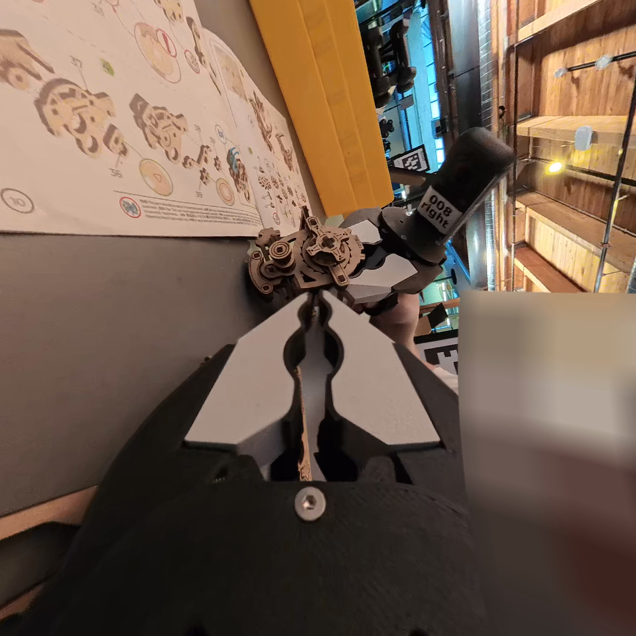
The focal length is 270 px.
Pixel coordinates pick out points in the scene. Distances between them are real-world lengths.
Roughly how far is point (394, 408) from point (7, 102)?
0.134m

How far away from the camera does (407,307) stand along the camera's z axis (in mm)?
289

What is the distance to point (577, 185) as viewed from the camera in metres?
3.803

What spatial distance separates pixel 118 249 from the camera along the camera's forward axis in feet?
0.305

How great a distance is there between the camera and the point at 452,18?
13.460 feet

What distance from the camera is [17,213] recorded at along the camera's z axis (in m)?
0.070

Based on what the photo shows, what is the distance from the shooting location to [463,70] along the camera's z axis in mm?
4383

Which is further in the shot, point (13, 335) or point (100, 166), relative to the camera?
point (100, 166)

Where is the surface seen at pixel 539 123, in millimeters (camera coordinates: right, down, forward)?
(3261, -2871, 3930)

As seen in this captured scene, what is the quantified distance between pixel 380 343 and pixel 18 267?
10.5 cm

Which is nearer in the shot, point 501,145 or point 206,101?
point 206,101

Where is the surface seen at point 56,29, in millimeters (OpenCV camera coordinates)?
(-86, -95, 88)

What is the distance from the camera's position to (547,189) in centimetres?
450.1

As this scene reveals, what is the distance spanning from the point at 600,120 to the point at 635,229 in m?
1.301

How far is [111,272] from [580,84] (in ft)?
18.187

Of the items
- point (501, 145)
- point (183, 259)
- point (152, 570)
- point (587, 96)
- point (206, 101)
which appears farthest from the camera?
point (587, 96)

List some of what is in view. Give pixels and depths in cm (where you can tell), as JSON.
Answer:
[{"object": "thin pale wooden strip", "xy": [304, 426]}, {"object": "black-and-white square marker", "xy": [411, 160], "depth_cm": 246.3}]

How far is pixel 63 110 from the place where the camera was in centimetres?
8.5
